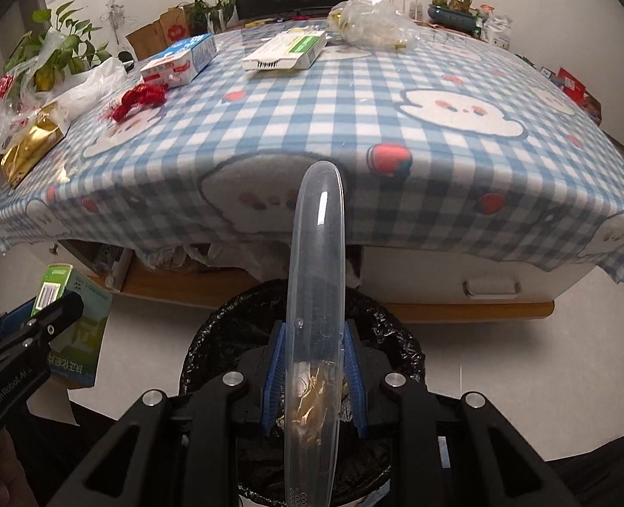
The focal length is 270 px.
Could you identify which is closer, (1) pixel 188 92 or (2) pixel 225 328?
(1) pixel 188 92

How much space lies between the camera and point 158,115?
0.695 feet

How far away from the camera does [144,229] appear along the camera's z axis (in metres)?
0.22

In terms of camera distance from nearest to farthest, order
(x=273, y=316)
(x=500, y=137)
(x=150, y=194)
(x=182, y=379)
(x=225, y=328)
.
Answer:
(x=500, y=137), (x=150, y=194), (x=182, y=379), (x=225, y=328), (x=273, y=316)

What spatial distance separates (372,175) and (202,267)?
38.6 cm

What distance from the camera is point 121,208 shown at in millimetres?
196

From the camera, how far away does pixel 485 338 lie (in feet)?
1.65

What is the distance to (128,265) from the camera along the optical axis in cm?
47.3

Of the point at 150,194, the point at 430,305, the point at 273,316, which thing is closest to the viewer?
the point at 150,194

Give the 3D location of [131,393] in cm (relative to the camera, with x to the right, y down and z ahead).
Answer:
(-46.1, 34.8, 48.9)

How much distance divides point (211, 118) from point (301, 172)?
0.325 feet

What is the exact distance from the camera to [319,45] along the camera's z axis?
0.24 metres

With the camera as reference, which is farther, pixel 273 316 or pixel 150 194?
pixel 273 316

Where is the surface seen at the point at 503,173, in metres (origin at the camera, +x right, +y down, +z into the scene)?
(0.122, -0.053, 0.133)

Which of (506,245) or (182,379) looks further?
(182,379)

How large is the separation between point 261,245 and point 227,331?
12.5 centimetres

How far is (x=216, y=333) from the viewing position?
31.0 centimetres

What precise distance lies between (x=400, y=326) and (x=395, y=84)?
9.94 inches

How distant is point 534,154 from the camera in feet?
0.47

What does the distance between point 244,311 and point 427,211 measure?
0.25 m

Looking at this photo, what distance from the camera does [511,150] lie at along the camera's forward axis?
0.468 feet

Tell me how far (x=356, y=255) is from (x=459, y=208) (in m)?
0.17

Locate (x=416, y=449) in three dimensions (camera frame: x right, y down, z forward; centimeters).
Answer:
(2.4, 4.5, 4.5)
